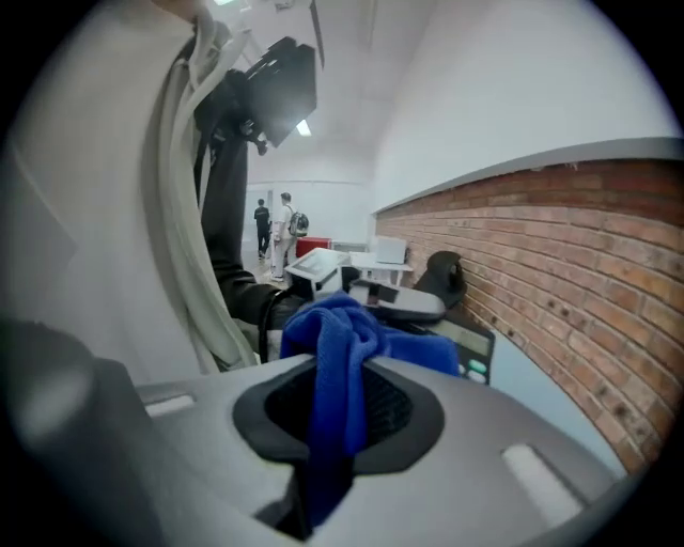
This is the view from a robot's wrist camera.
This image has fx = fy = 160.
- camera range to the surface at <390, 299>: 159 millimeters
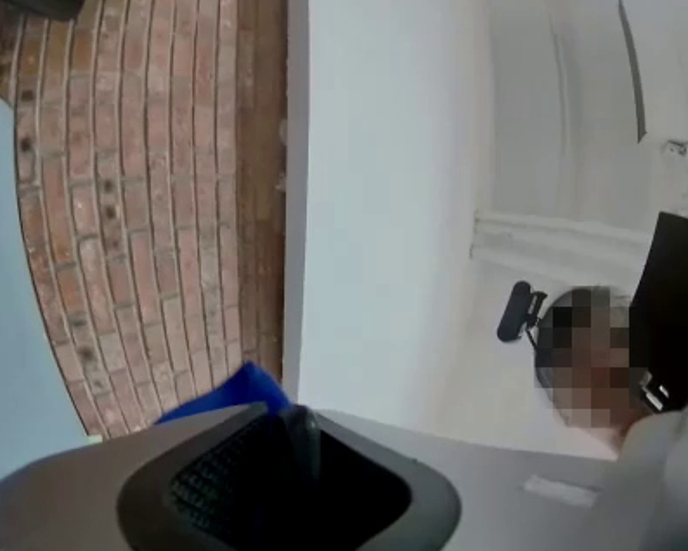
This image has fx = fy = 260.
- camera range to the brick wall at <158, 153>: 477 millimeters
